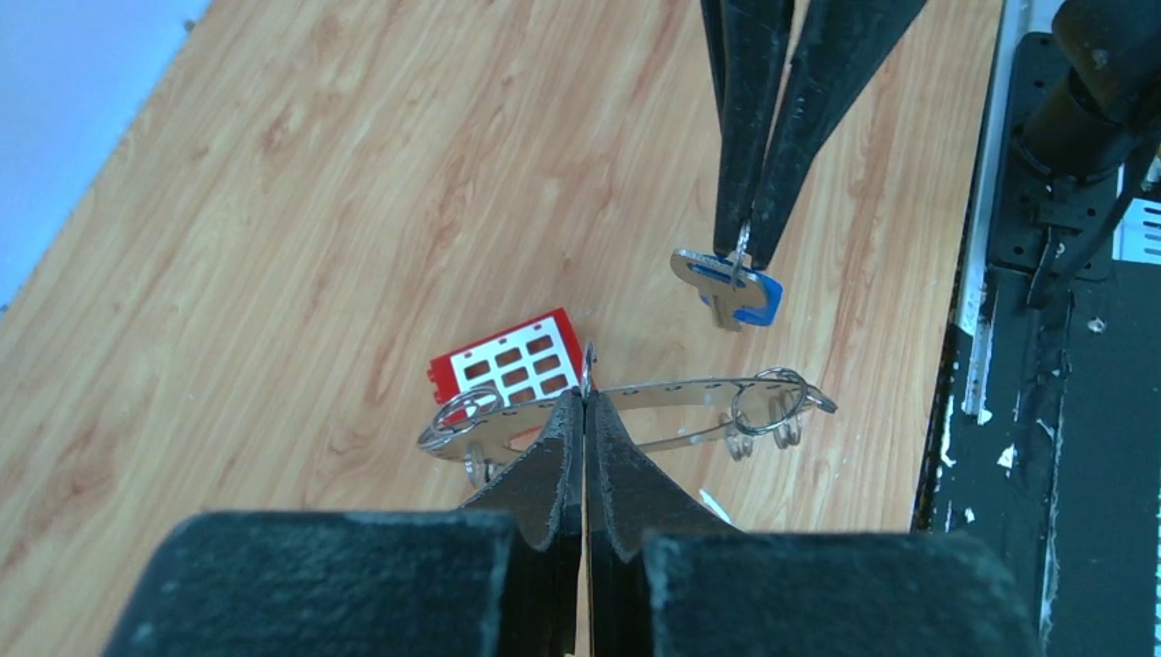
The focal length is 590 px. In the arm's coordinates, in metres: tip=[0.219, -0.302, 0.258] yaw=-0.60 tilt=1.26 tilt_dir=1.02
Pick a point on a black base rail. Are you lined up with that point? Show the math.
Black base rail: at (1053, 411)
Spot straight below the gripper: (646, 499)
Error right in the picture ~ 0.253 m
Error up in the picture ~ 0.050 m
Picture right, in the arm's axes = (cos(yaw), sin(yaw)) = (cos(-0.60), sin(-0.60)) = (0.825, -0.565)
Picture up, in the arm's axes = (-sin(yaw), cos(yaw)) = (0.565, 0.825)
Move = error right * picture right + error up * picture up = 0.253 * (0.825, -0.565) + 0.050 * (0.565, 0.825) = (0.237, -0.102) m
Goal = tip + move = (0.219, -0.302) + (0.237, -0.102) = (0.456, -0.404) m
Length of the move = sqrt(0.237**2 + (-0.102)**2) = 0.258 m
Lined up (within 0.02 m)? 0.258 >= 0.02, so no
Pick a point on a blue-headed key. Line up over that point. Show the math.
Blue-headed key: at (737, 294)
Spot straight below the gripper: (646, 499)
Error right in the picture ~ 0.038 m
Error up in the picture ~ 0.019 m
Picture right, in the arm's axes = (cos(yaw), sin(yaw)) = (cos(-0.60), sin(-0.60)) = (0.825, -0.565)
Picture up, in the arm's axes = (-sin(yaw), cos(yaw)) = (0.565, 0.825)
Move = error right * picture right + error up * picture up = 0.038 * (0.825, -0.565) + 0.019 * (0.565, 0.825) = (0.042, -0.006) m
Goal = tip + move = (0.219, -0.302) + (0.042, -0.006) = (0.261, -0.308) m
Length of the move = sqrt(0.042**2 + (-0.006)**2) = 0.042 m
Lined up to begin with (within 0.02 m)? 0.042 >= 0.02, so no
